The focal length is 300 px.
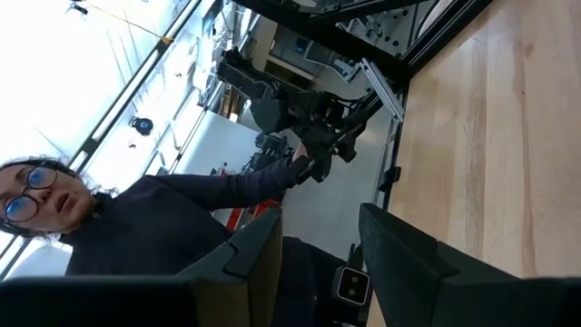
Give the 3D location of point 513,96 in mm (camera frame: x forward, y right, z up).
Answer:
(317, 243, 75)

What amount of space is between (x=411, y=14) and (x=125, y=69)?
3298mm

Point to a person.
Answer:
[100, 228]

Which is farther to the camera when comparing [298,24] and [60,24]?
[60,24]

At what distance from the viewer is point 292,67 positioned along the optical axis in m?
4.29

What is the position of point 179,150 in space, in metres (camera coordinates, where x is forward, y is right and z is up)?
(4.400, -1.691, 0.219)

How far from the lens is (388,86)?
57.9 cm

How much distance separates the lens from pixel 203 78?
15.025 feet

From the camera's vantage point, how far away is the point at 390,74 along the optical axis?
0.60m

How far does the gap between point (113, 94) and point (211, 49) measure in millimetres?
1710

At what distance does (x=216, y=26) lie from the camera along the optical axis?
14.457 ft

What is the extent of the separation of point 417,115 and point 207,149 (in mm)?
4168

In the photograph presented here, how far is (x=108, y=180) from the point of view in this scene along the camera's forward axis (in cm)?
365.4

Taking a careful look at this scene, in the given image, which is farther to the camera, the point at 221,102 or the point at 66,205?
the point at 221,102

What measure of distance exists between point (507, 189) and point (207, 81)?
4768 millimetres

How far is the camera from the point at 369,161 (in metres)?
2.69

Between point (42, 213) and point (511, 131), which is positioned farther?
point (42, 213)

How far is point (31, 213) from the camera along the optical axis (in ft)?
1.86
